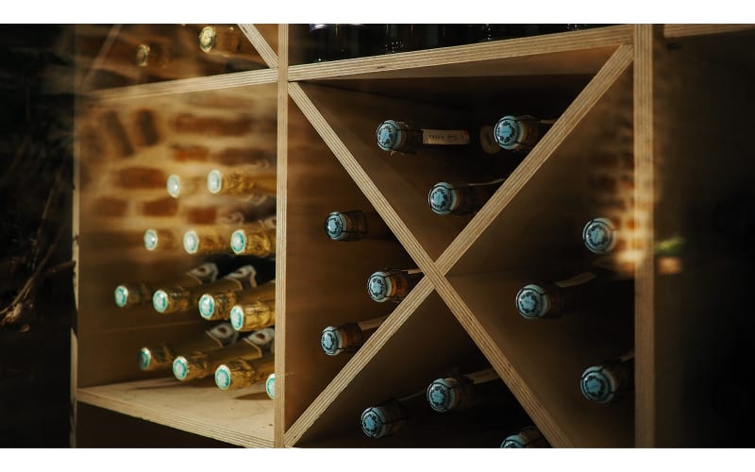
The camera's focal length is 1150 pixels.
1. What depth does the camera see the wine bottle located at column 196, row 291 at?
1.65 metres
2. What depth would a depth sensor at the camera report for the horizontal shelf board located at column 484, row 59?
1.22 metres
3. What's the as-the-crow-flies distance from the wine bottle located at column 196, row 291 to the horizontal shelf board located at column 484, row 59?
0.63 metres
